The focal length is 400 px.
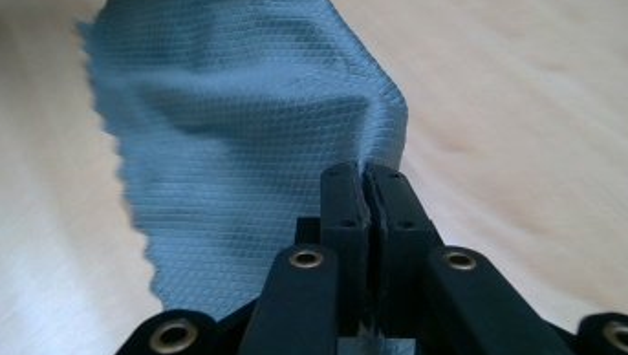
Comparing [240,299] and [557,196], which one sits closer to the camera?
[240,299]

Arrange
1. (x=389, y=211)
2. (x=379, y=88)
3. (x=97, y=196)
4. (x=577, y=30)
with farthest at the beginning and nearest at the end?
(x=577, y=30) > (x=97, y=196) > (x=379, y=88) > (x=389, y=211)

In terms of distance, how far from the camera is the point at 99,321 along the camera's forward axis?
0.140 metres

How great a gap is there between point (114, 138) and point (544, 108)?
0.223 metres

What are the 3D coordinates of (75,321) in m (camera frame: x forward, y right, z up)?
(0.139, -0.083, -0.050)

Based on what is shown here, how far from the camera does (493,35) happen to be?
250 mm

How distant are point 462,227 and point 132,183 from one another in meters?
0.143

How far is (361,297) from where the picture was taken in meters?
0.080

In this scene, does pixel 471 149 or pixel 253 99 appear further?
pixel 471 149

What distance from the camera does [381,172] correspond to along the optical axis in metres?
0.106

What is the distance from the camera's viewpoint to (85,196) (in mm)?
164

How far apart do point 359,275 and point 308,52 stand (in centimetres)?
10.3

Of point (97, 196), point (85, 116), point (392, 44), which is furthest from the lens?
point (392, 44)

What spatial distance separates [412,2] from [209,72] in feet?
0.510

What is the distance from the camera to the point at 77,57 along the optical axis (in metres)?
0.203

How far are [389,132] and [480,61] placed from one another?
0.455ft

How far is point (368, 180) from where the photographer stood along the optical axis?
0.106 meters

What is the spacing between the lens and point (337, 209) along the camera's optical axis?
8.7cm

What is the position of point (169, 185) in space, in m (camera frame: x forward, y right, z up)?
(0.168, -0.060, -0.004)

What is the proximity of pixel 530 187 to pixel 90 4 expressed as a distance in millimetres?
253

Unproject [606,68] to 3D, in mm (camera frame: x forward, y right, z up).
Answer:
(244, 185, 69)

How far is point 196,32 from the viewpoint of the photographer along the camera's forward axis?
0.175 m

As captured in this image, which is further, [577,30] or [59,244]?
[577,30]
